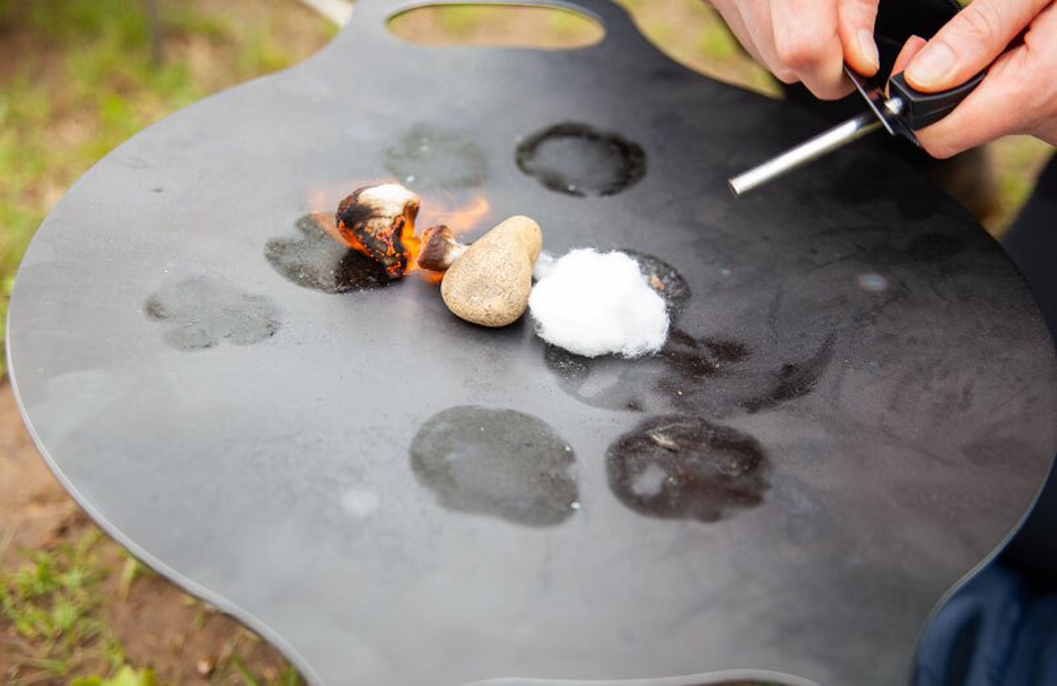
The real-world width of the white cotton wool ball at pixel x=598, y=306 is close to 5.0 centimeters.
